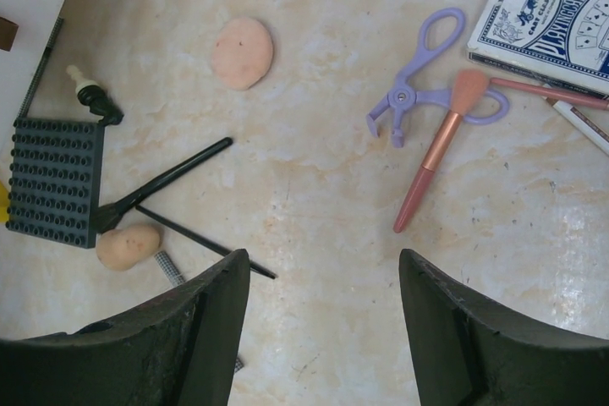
Bucketing x into two bins where bin 0 is the left half, which does the purple lash curler fall in, column 1 or column 0?

column 1

As the camera sees it, are both 'the gripper isn't left of the purple lash curler' and 'the purple lash curler isn't right of the gripper' true?

no

